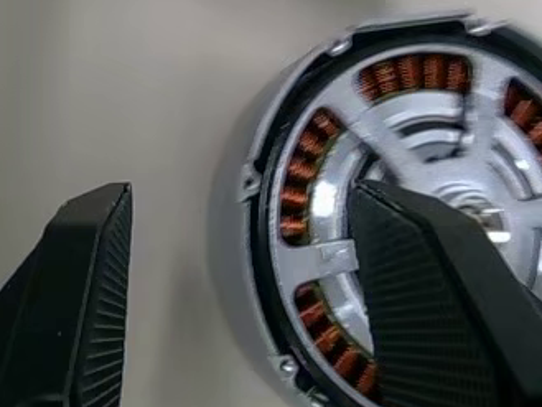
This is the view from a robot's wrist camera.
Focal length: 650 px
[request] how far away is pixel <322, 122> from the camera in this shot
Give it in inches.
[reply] 5.4
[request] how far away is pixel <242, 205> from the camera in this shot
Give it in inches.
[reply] 5.4
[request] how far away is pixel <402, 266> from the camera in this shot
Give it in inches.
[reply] 3.4
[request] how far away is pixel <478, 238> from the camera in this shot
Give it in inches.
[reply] 3.2
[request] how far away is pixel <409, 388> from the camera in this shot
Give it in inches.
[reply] 3.4
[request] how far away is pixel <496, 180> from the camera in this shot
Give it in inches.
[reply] 5.5
